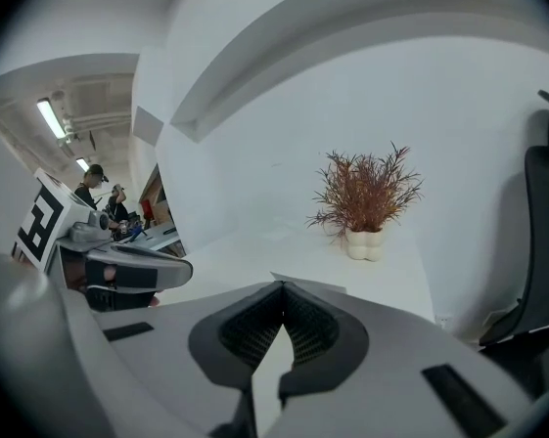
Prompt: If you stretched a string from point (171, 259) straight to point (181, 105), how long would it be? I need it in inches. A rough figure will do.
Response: They're about 32 in apart.

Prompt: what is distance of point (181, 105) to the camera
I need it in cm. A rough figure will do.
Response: Depth: 55 cm.

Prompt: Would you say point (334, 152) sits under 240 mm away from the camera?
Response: No

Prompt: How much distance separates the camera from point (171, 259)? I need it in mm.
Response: Around 144 mm.

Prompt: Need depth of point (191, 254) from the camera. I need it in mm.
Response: Depth: 613 mm.

